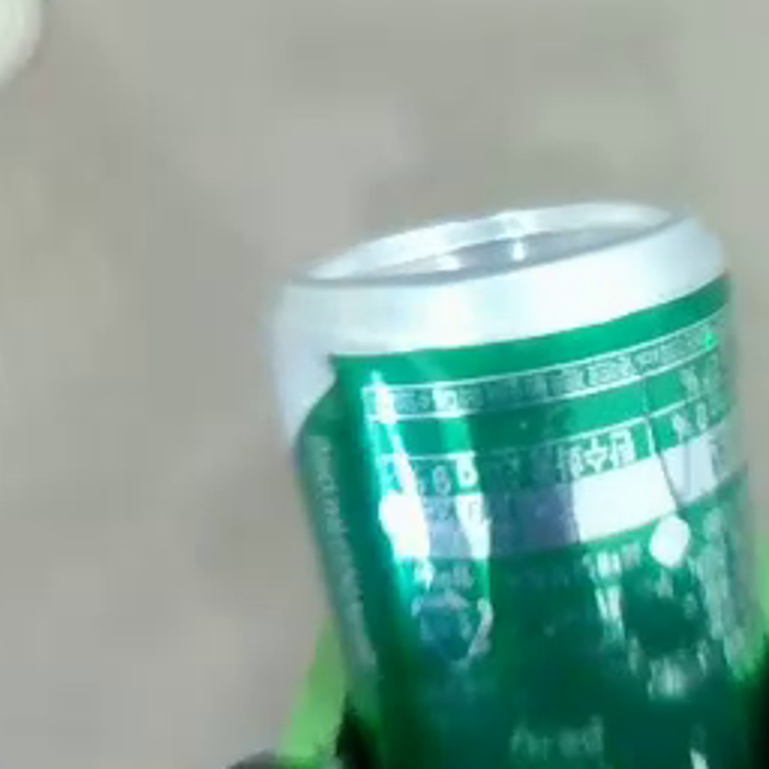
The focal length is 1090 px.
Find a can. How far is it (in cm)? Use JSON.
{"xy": [509, 392], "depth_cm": 10.3}
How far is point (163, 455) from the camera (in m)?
0.230
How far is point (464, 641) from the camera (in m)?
0.105
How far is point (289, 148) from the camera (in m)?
0.229
